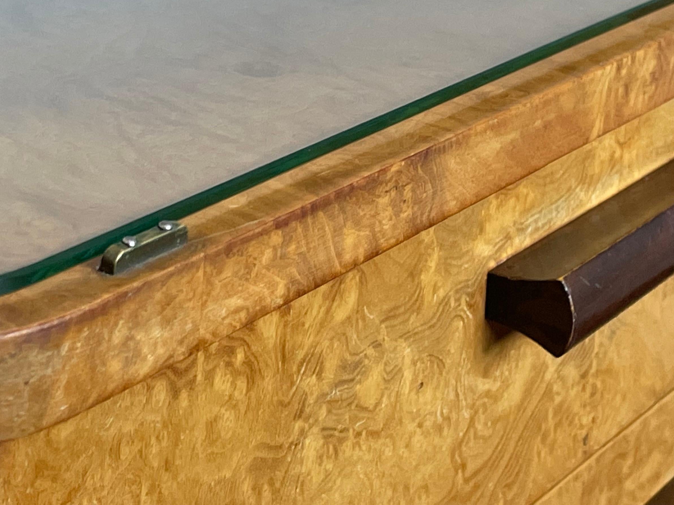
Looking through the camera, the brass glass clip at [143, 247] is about 40 cm away.
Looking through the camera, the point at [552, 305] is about 49 cm away.
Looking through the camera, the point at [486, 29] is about 52 cm away.
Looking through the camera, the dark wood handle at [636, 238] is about 51 cm away.
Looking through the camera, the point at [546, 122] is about 49 cm away.
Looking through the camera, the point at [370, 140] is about 45 cm away.
